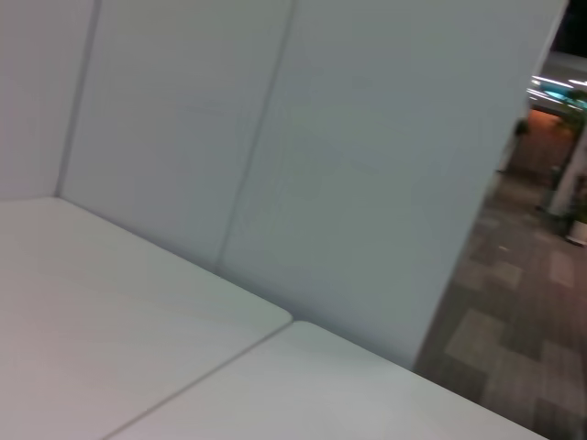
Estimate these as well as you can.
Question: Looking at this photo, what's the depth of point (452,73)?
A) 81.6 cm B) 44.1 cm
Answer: A) 81.6 cm

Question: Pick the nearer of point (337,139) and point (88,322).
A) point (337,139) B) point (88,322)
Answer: B) point (88,322)

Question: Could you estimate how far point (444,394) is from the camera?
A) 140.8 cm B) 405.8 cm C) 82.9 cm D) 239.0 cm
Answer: C) 82.9 cm

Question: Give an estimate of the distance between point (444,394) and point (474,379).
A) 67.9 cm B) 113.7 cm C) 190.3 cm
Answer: C) 190.3 cm

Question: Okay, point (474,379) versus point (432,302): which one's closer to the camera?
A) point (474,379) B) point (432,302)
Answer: B) point (432,302)

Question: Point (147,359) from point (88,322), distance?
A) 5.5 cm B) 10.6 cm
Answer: B) 10.6 cm

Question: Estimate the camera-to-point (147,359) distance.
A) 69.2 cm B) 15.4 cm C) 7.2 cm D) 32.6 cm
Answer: A) 69.2 cm

